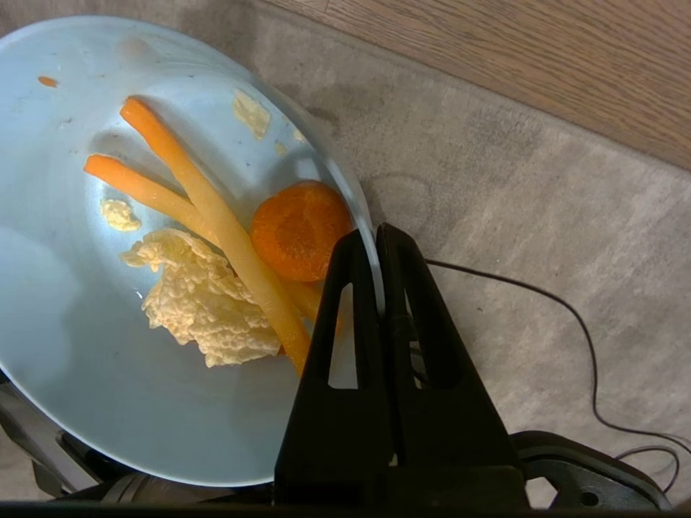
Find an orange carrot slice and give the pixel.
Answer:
(299, 230)

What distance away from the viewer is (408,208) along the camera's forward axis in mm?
659

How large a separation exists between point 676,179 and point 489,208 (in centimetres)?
26.4

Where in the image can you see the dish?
(55,324)

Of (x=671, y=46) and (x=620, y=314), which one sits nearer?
(x=671, y=46)

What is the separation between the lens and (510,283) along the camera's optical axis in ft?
2.48

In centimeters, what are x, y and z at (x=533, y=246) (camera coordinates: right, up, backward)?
(28.6, 1.9, -71.3)

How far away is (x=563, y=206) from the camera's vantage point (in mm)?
673

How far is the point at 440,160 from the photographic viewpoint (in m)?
0.62

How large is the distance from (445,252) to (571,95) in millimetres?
268

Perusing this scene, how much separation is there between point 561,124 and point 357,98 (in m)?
0.27

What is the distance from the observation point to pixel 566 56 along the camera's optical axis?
0.55 metres

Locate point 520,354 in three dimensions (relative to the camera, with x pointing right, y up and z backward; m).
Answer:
(0.324, -0.178, -0.865)

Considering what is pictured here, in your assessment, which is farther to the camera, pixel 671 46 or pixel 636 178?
pixel 636 178

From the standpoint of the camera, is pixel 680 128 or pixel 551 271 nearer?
pixel 680 128

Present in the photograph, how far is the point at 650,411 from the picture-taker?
100.2 cm

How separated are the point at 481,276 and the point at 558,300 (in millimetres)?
154

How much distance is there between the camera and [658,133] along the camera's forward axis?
2.015 feet

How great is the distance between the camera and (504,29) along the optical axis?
52.8 cm
